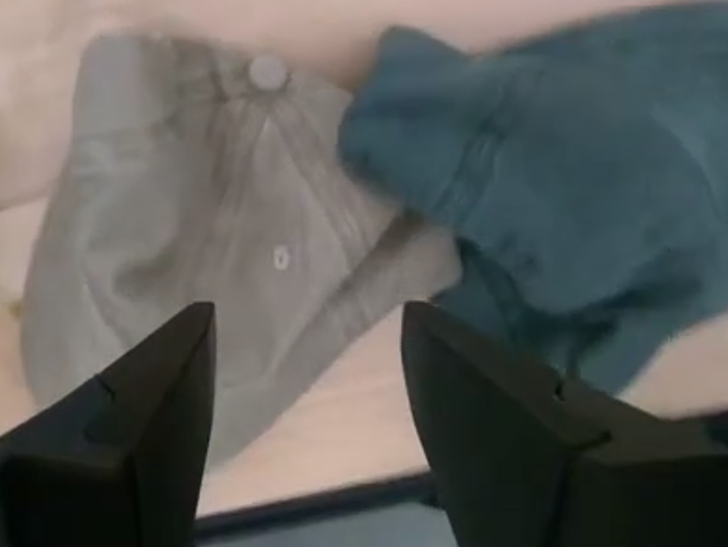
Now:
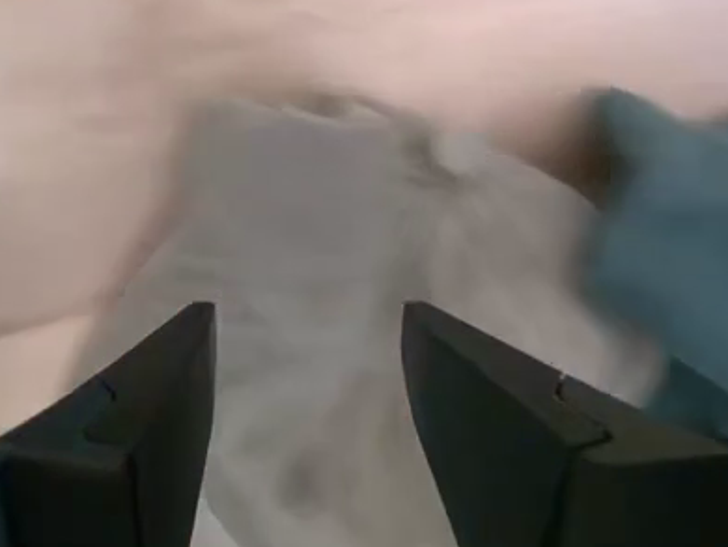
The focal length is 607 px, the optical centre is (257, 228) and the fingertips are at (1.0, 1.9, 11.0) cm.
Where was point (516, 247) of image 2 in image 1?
[308, 137]
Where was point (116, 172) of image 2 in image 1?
[54, 100]
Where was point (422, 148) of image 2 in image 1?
[245, 72]
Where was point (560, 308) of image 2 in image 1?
[335, 178]
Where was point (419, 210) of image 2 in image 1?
[247, 115]
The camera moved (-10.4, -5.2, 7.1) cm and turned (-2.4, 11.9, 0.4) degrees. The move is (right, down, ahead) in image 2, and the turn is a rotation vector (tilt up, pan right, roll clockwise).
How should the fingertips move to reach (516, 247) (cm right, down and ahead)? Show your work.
Match in image 1: (308, 137)
Lens distortion: small
Corrected for the turn = (308, 137) rotated by (2.4, -11.9, -0.4) degrees = (181, 110)
Disparity in x = 181 - 516 = -335 px
Pixels from centre = 181 - 257 = -76 px
Depth = (focal length * move right - pixels from centre * move ahead) / disparity = (607 * (-10.4) - (-76) * 7.1) / (-335) = (-6312.8 - (-539.6)) / (-335) = -5773.2 / (-335) = 17.2 cm
Right of the camera = (x - centre x) * depth / focal length = (516 - 257) * 17.2 / 607 = 7.3 cm
Down from the camera = (y - centre y) * depth / focal length = (247 - 228) * 17.2 / 607 = 0.5 cm
From the fingertips = (right, down, depth) - fingertips = (7.3, 0.5, 17.2) - (1.0, 1.9, 11.0) = (6.3, -1.4, 6.2) cm
Would the fingertips close on that exact spot? no
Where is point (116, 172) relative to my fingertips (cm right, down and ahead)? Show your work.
Match in image 1: (54, 100)
Lens distortion: small
Corrected for the turn = (54, 100) rotated by (2.4, -11.9, -0.4) degrees = (-103, 61)
Disparity in x = -103 - 116 = -219 px
Pixels from centre = -103 - 257 = -360 px
Depth = (focal length * move right - pixels from centre * move ahead) / disparity = (607 * (-10.4) - (-360) * 7.1) / (-219) = (-6312.8 - (-2556)) / (-219) = -3756.8 / (-219) = 17.2 cm
Right of the camera = (x - centre x) * depth / focal length = (116 - 257) * 17.2 / 607 = -4.0 cm
Down from the camera = (y - centre y) * depth / focal length = (172 - 228) * 17.2 / 607 = -1.6 cm
From the fingertips = (right, down, depth) - fingertips = (-4.0, -1.6, 17.2) - (1.0, 1.9, 11.0) = (-5.0, -3.5, 6.2) cm
Would the fingertips close on that exact spot? no
